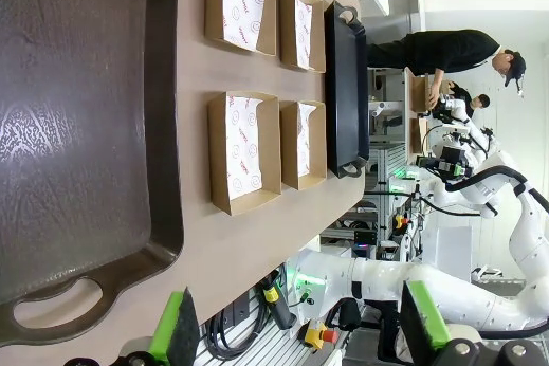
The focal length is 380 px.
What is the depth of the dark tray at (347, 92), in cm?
94.5
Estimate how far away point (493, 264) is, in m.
3.47
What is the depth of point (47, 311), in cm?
22.7
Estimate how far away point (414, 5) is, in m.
3.35
